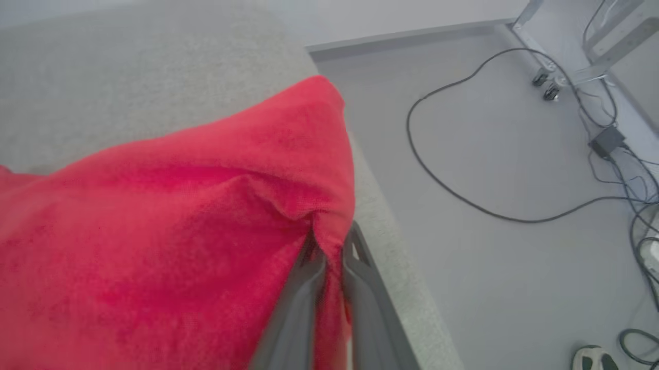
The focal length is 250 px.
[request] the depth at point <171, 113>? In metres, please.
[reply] Approx. 0.209 meters
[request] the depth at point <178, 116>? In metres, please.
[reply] Approx. 0.207 meters
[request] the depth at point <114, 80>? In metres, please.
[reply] Approx. 0.216 meters
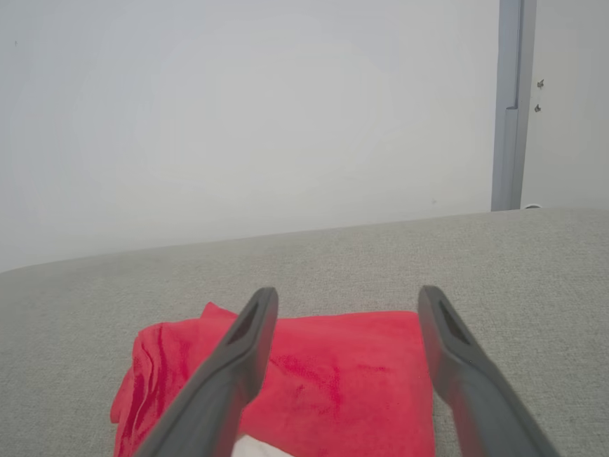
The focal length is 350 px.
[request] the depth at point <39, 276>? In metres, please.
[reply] Approx. 0.581 meters
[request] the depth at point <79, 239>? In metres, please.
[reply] Approx. 0.824 meters
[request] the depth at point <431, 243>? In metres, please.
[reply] Approx. 0.395 meters
